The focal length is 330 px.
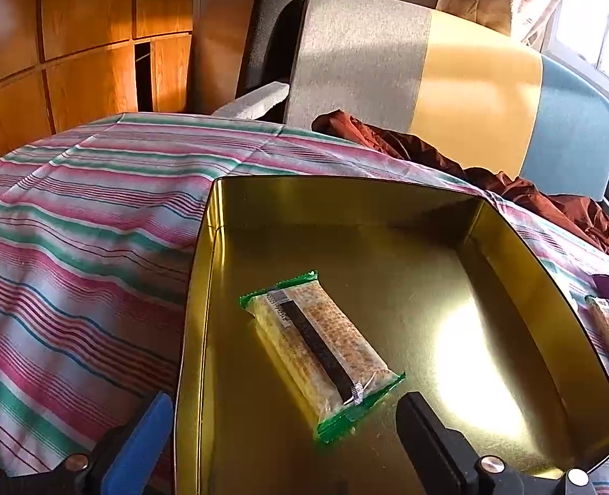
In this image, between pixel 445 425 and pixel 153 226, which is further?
pixel 153 226

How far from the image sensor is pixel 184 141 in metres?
0.468

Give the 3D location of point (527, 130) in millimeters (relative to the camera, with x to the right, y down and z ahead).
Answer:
(678, -388, 810)

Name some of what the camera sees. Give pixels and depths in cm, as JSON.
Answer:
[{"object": "gold tin tray", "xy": [556, 314], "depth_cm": 21.3}, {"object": "chair", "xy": [421, 75], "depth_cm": 84.4}]

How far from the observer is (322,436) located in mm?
147

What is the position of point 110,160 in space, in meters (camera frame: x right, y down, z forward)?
(-0.276, -0.137, 0.415)

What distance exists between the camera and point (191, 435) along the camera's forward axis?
130mm

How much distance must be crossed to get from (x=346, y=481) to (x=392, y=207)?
0.816 ft

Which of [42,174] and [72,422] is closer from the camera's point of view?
[72,422]

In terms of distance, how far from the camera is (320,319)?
7.88 inches

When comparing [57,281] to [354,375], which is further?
[57,281]

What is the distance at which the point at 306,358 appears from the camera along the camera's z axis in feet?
0.575

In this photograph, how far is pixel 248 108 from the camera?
27.44 inches

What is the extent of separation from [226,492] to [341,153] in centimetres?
43.4

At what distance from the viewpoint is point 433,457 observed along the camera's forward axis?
7.1 centimetres

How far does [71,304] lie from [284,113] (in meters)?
0.917

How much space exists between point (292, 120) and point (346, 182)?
777mm

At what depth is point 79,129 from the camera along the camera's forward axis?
0.540 metres
